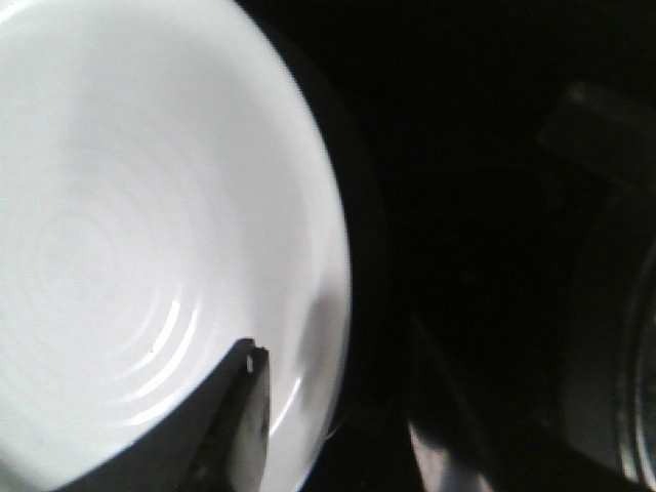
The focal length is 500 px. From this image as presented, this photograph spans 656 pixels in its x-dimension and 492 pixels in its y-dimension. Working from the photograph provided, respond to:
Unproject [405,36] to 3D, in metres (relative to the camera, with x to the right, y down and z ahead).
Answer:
(0.021, -0.053, 0.135)

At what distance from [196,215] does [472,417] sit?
9.1cm

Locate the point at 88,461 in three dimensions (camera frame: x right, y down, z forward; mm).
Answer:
(-73, 70, 156)

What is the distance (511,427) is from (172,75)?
0.114 meters

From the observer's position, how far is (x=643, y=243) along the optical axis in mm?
107

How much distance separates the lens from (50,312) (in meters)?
0.158

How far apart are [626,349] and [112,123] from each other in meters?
0.142

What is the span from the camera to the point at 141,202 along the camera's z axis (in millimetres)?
143

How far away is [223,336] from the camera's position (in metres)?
0.134

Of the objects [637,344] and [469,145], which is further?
[469,145]

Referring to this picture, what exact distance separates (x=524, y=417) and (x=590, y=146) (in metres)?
0.069

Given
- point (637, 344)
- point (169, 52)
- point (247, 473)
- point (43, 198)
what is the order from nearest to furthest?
point (247, 473) → point (637, 344) → point (169, 52) → point (43, 198)

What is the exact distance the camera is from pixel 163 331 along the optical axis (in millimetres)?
144

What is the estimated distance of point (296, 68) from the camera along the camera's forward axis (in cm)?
14.3

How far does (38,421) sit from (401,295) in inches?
4.87

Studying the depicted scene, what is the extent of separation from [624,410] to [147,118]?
0.451ft

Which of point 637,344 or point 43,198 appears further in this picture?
point 43,198

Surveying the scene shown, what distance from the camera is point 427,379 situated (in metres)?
0.093

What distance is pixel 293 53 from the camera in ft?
0.470

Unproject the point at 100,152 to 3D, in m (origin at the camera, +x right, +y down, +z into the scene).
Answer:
(-0.064, -0.024, 0.146)

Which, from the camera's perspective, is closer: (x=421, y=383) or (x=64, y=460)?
(x=421, y=383)

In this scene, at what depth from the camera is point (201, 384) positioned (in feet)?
0.274

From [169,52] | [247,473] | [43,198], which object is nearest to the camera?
[247,473]
